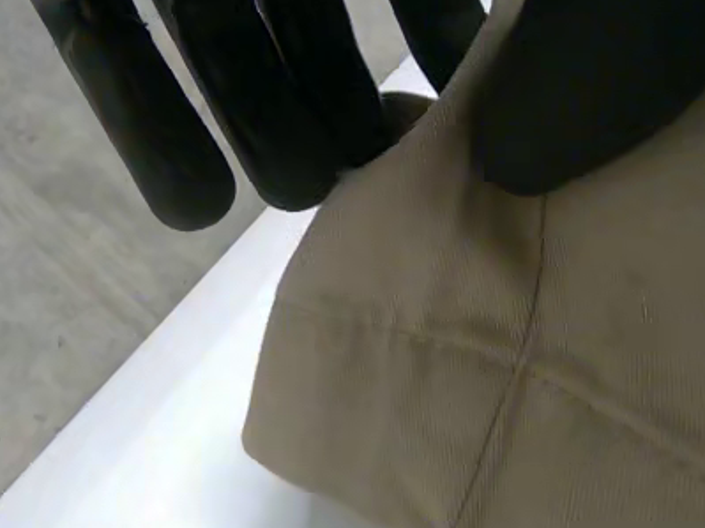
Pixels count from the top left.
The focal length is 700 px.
Question: Guess how far the point at [375, 71] is from the lens.
Answer: Around 0.633 metres

Question: Depth of the point at [207, 378] from the viewer?
Answer: Around 0.354 metres

Question: Could you tell me how far apart the point at [15, 391] and the point at [248, 301] really are?
Answer: Around 0.156 metres

Question: Would the point at [112, 345] be farther from the viewpoint than the point at [128, 438]? Answer yes or no.
Answer: Yes

Question: What's the depth of the point at [89, 315] in this frame?
Answer: Around 0.459 metres

Question: Now find how far the point at [112, 345] is from the point at [128, 438].
Answer: Around 0.119 metres

Question: What distance separates the point at [248, 301] from the camera?
Answer: Around 0.403 metres

